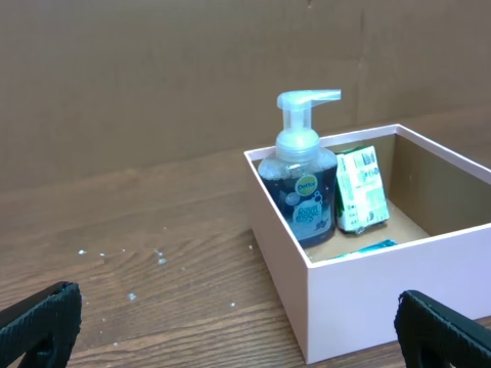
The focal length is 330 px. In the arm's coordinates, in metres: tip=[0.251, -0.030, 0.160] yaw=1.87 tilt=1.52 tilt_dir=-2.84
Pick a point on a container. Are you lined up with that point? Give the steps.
Container: at (419, 276)
Spot straight below the gripper: below the image
Error right in the image ≈ 0.115 m
Error up in the image ≈ 0.098 m
Image right, in the arm's axes = (cos(yaw), sin(yaw)) = (cos(1.87), sin(1.87)) = (-0.295, 0.956)
Image up, in the arm's axes = (-sin(yaw), cos(yaw)) = (-0.956, -0.295)
Move = error right × image right + error up × image up = 0.115 × (-0.295, 0.956) + 0.098 × (-0.956, -0.295) = (-0.128, 0.081) m
Target = tip + move = (0.251, -0.030) + (-0.128, 0.081) = (0.123, 0.051) m
Length of the move = √((-0.128)² + 0.081²) = 0.151 m
Lined up (within 0.02 m)? 0.151 ≥ 0.02, so no
